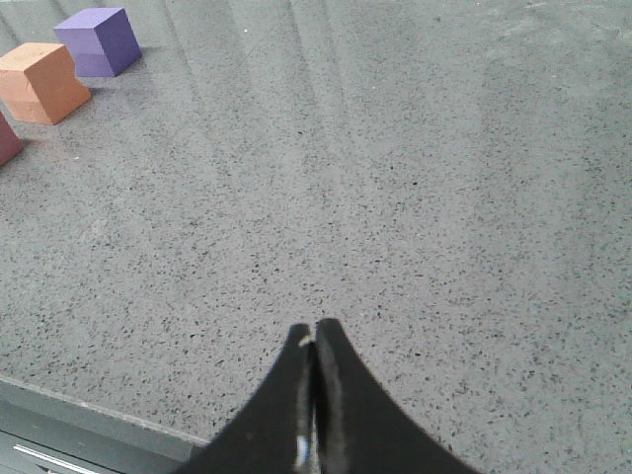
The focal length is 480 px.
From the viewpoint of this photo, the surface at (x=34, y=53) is 50.1 centimeters away.
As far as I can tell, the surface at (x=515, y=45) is 47.0 centimeters from the camera.
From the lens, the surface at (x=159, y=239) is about 34.6 centimeters away.
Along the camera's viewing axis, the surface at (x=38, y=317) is 30.9 centimeters out.
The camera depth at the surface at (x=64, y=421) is 27.9 centimeters.
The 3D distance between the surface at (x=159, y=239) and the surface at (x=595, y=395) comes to 27.8 centimeters.
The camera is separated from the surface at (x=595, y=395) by 21.4 centimeters.
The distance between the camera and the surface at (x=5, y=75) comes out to 48.5 centimeters.
